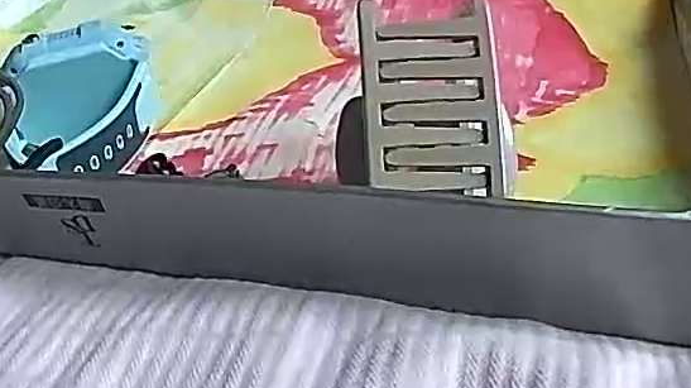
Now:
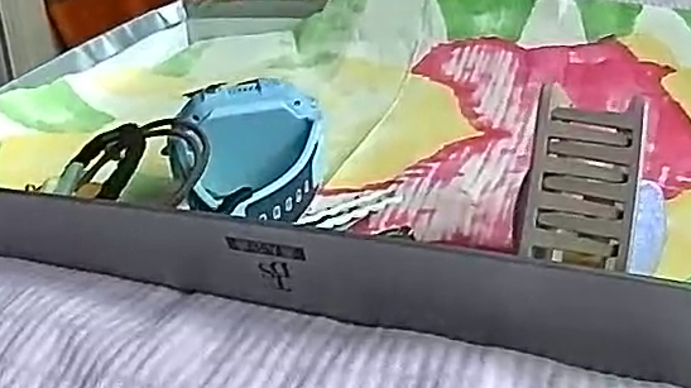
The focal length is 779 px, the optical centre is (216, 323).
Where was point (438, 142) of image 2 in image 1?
[292, 73]
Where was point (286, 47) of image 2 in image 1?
out of view
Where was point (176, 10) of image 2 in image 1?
out of view
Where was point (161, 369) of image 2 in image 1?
out of view
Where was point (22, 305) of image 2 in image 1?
out of view
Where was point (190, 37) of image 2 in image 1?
out of view
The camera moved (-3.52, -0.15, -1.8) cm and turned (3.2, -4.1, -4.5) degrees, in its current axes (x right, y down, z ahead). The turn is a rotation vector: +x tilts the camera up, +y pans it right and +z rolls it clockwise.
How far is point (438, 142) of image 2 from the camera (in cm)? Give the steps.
Same point in image 1: (292, 73)
Lens distortion: too large to triangulate
Estimated depth ~ 31.0 cm
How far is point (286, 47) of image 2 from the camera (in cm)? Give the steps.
Same point in image 1: out of view, so can't triangulate
Estimated depth ~ 42.0 cm
